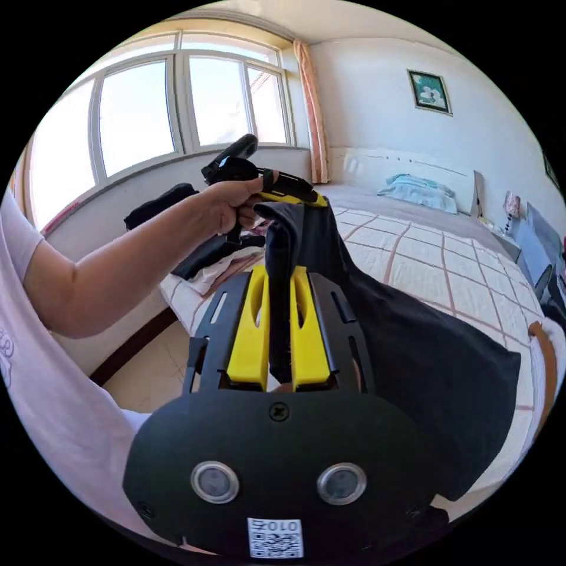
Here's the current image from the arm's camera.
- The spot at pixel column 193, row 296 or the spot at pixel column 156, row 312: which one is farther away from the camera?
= spot at pixel column 156, row 312
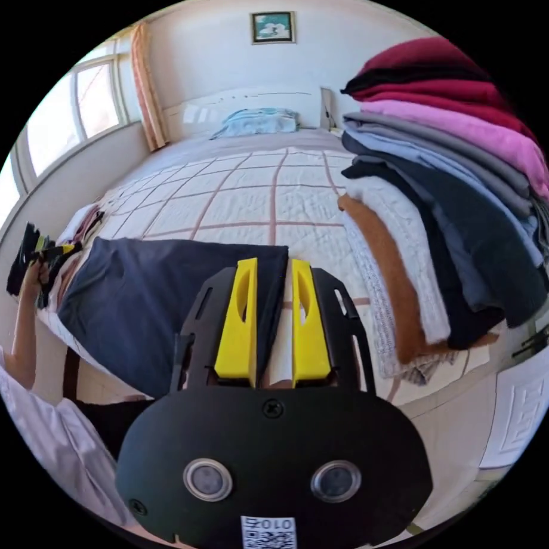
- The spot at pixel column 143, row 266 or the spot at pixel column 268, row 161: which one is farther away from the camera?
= spot at pixel column 268, row 161
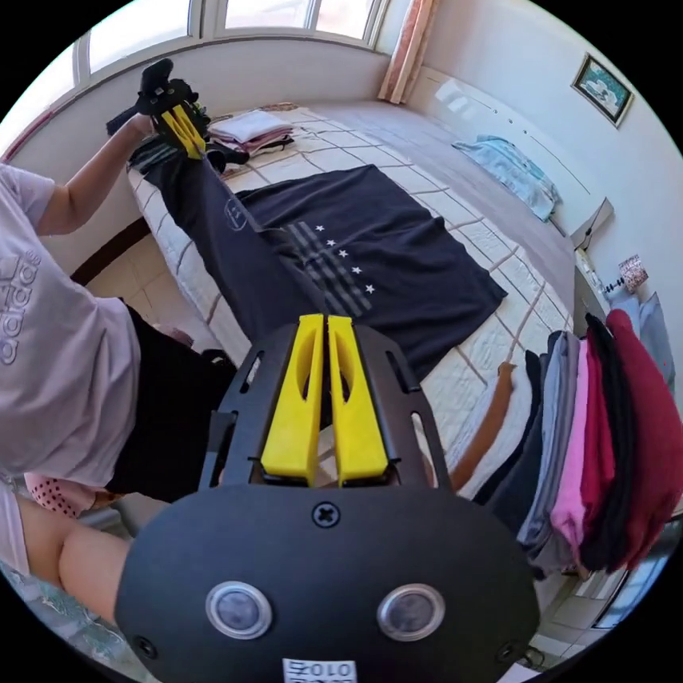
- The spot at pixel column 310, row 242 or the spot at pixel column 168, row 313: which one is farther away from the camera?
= spot at pixel column 168, row 313
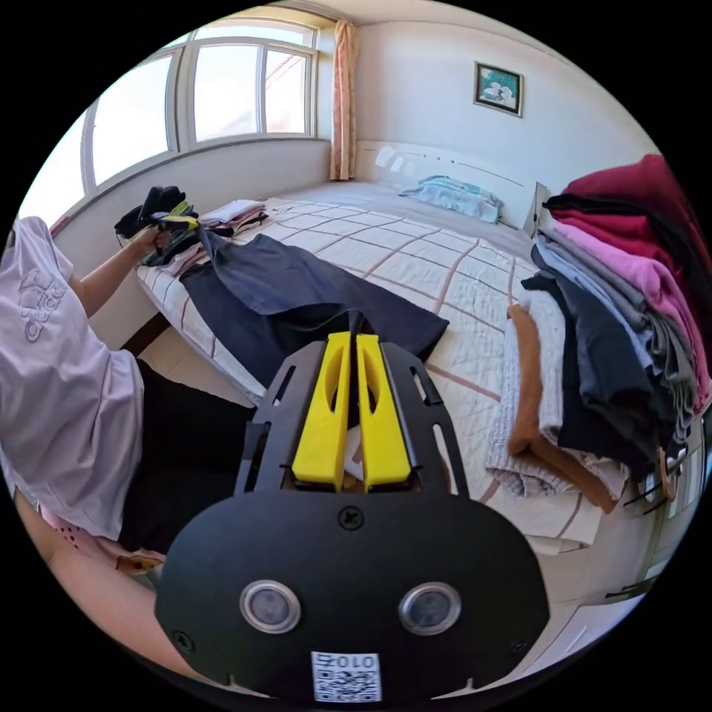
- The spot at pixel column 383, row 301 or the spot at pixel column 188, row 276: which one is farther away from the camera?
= spot at pixel column 188, row 276
